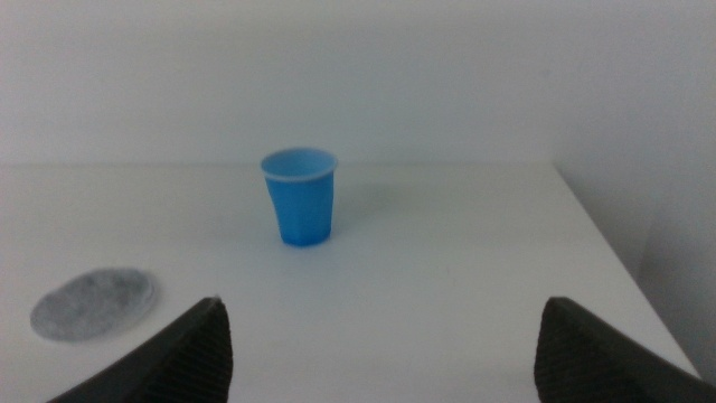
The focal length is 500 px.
[request] Let me know the depth of pixel x=333, y=223. In m, please. Just the number.
[reply] 0.520
[request] Out of pixel x=624, y=355 and pixel x=434, y=294, which one is the farther away?
[reply] pixel x=434, y=294
[request] Which one is less deep in the scene, pixel x=397, y=328 or pixel x=184, y=24?
[reply] pixel x=397, y=328
